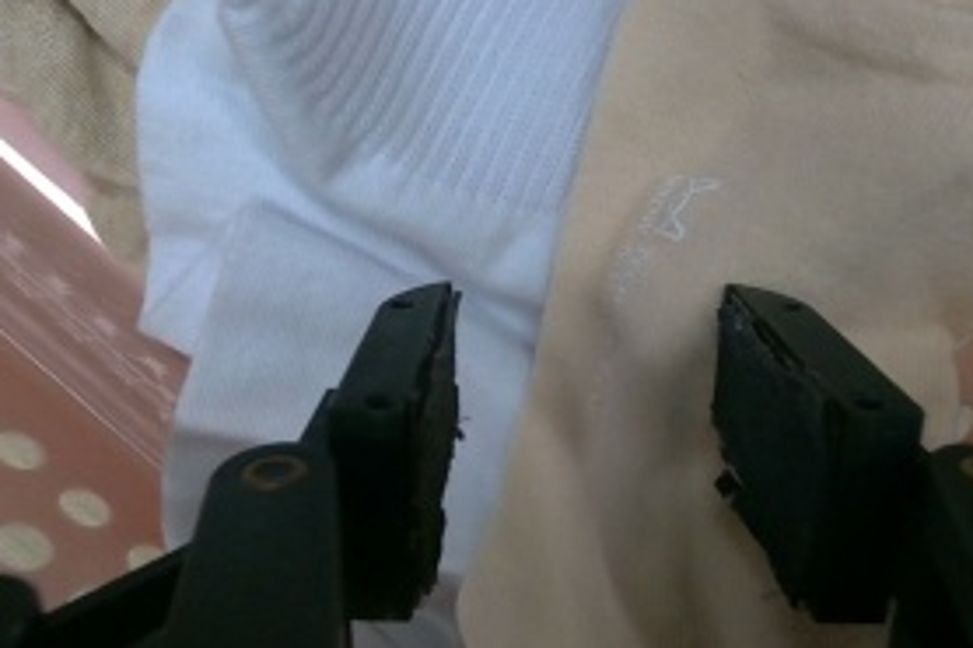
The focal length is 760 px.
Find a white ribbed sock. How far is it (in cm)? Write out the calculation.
Location: (369, 92)
Endpoints: (145, 60), (552, 245)
Size in the image = √((552 - 145)² + (245 - 60)²) = 447 px
Real size ≈ 7.0 cm
Distance = focal length · real size / size in the image = 760 · 7.0 / 447 = 11.9 cm
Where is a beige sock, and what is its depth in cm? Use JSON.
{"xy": [869, 152], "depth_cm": 10.2}
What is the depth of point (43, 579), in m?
0.112
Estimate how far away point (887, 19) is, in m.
0.104
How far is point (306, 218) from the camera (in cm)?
12.4
